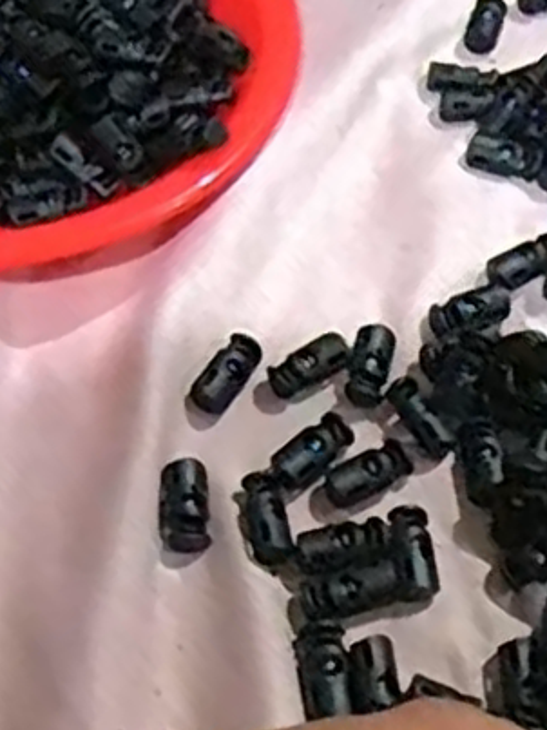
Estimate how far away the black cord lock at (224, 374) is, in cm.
35.2
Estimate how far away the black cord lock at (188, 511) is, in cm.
32.6
